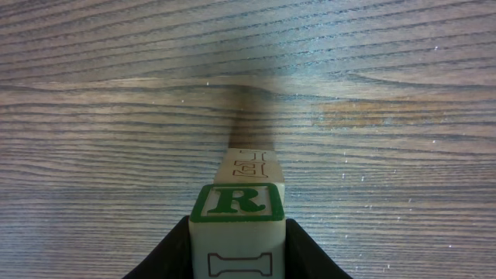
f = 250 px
In a depth visualization where nearer surfaces are drawn brighter, which would appear brighter, the hammer-print cube at (236, 218) or the wooden cube at (250, 166)? the hammer-print cube
Suppose you skip the wooden cube at (250, 166) except when it is farther from the camera than the hammer-print cube at (236, 218). Do you skip the wooden cube at (250, 166)? no
